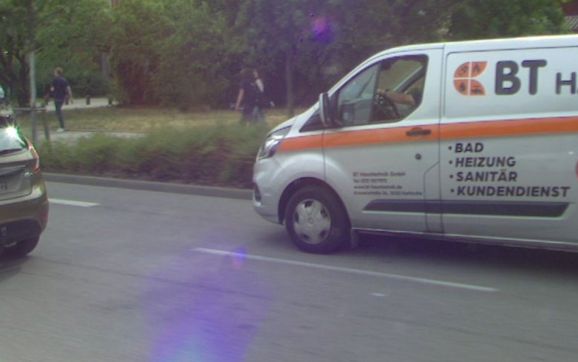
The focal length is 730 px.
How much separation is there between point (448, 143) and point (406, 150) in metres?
0.39

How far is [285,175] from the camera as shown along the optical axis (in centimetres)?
722

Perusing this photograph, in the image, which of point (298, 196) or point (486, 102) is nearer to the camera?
point (486, 102)

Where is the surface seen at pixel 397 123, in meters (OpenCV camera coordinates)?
(0.98, -0.50, 6.60)

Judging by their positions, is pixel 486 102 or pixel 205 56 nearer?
pixel 486 102

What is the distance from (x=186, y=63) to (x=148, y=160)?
52.6 ft

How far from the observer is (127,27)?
25.2m

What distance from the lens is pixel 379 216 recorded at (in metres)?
6.69

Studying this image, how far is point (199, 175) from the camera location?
12024 millimetres

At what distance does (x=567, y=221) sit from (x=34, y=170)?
4363 millimetres

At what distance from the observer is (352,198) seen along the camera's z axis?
690cm

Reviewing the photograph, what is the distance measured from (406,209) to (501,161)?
95 centimetres

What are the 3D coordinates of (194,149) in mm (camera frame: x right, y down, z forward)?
(-1532, -495, 11751)

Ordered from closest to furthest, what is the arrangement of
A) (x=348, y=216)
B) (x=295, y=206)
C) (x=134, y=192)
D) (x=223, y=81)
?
(x=348, y=216), (x=295, y=206), (x=134, y=192), (x=223, y=81)

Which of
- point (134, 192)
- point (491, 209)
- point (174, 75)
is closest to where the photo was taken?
point (491, 209)

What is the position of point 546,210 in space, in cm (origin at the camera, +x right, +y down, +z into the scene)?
(206, 22, 591)

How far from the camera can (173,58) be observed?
28118 millimetres

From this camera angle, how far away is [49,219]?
6.36m

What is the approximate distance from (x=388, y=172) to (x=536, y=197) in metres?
1.29

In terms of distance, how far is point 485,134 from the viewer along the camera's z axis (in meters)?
6.10

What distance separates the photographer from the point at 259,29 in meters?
17.0

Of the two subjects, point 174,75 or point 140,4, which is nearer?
point 140,4

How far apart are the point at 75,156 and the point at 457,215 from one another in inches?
350
